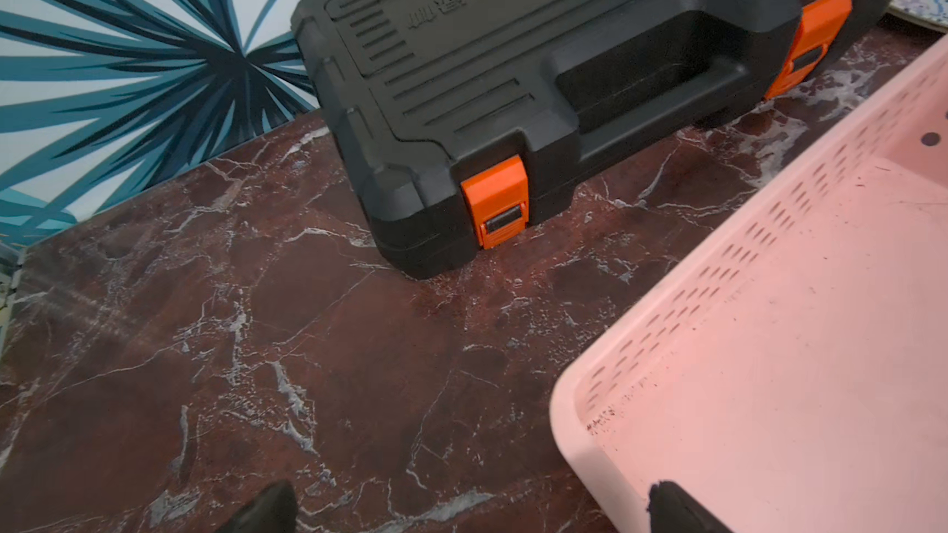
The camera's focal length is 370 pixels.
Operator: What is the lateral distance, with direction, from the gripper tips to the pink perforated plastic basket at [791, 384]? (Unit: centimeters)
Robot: 16.3 cm right to line up with the pink perforated plastic basket at [791, 384].
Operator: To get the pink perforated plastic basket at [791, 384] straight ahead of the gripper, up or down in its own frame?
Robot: To aim directly at the pink perforated plastic basket at [791, 384], the end effector must shift, in its own frame, down.
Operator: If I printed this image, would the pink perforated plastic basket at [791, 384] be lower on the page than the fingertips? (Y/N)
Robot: N.
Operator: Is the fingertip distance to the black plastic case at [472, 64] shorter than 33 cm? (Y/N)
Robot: Y
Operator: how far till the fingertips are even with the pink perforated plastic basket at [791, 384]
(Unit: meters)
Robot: Looks like 0.084 m.
